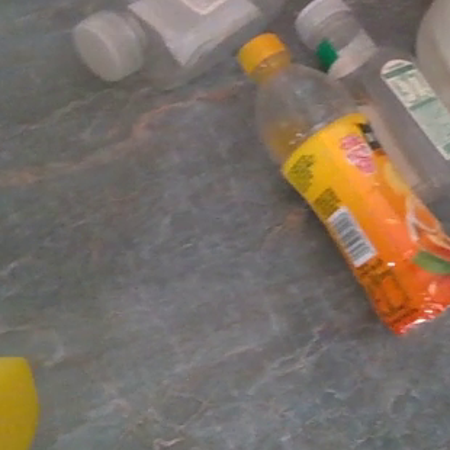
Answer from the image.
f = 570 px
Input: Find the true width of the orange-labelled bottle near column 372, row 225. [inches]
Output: 2.2 inches, roughly.
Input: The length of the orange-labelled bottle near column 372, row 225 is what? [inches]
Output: Best guess, 8.0 inches.
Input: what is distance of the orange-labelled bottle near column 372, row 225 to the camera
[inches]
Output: Estimated at 12.8 inches.
